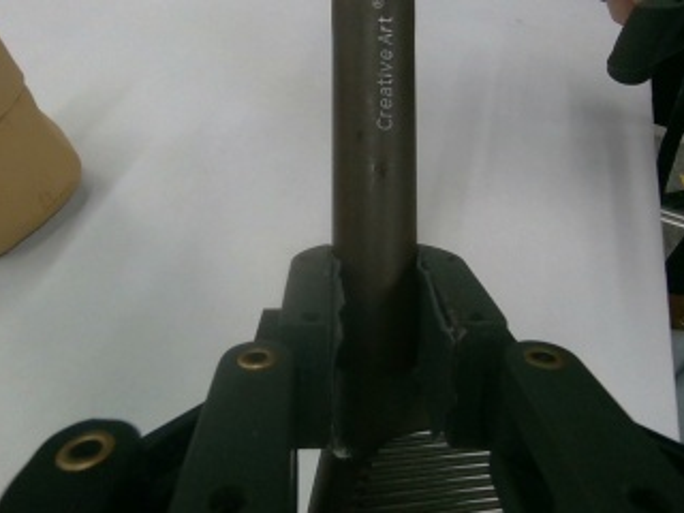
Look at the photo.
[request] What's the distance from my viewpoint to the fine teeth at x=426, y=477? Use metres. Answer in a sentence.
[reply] Measured from the camera, the fine teeth at x=426, y=477 is 0.084 metres away.
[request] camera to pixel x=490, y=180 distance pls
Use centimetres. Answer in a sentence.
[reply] The distance between the lens and pixel x=490, y=180 is 27.8 centimetres.
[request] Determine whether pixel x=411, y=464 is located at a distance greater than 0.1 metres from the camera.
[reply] No.
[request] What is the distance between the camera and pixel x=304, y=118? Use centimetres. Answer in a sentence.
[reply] From the lens, pixel x=304, y=118 is about 28.7 centimetres away.
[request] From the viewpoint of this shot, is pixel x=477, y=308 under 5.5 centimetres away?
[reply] No.
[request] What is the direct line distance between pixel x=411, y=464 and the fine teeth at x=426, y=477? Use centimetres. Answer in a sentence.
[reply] Measured point to point, pixel x=411, y=464 and the fine teeth at x=426, y=477 are 0.4 centimetres apart.
